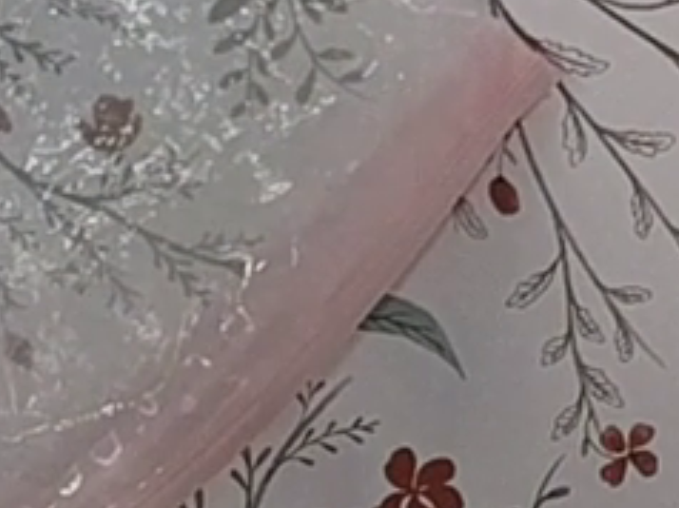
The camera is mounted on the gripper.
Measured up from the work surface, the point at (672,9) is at 0.0 cm.
